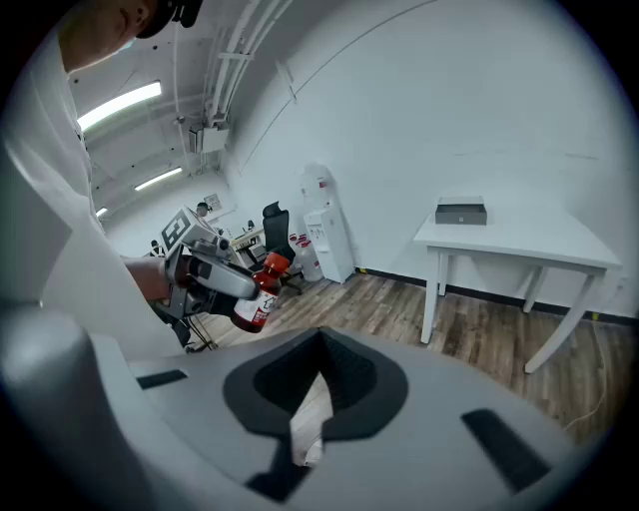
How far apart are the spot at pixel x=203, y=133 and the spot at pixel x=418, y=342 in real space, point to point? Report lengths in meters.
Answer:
Roughly 3.67 metres.
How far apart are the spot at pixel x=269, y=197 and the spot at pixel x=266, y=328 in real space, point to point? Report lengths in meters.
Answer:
Roughly 1.92 metres.
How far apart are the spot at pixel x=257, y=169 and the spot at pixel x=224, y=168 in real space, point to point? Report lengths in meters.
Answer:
Roughly 2.01 metres.
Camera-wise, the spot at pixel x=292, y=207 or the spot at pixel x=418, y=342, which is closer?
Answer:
The spot at pixel x=418, y=342.
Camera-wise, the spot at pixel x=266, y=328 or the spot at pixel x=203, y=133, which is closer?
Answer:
The spot at pixel x=266, y=328.
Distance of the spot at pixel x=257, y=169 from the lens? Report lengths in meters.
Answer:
Roughly 2.14 metres.
